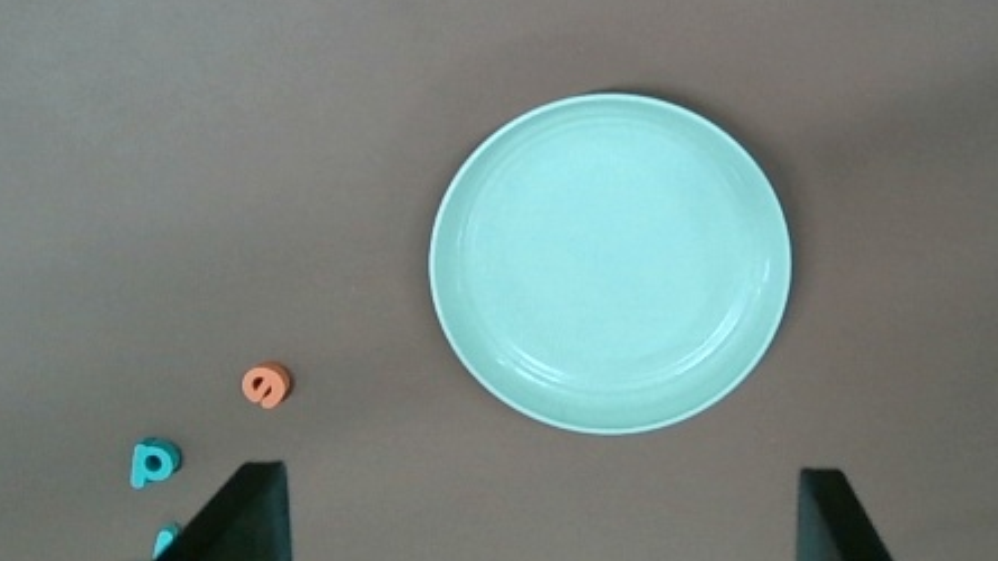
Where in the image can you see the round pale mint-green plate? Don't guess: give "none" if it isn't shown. <611, 261>
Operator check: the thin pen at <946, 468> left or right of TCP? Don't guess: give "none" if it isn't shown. none
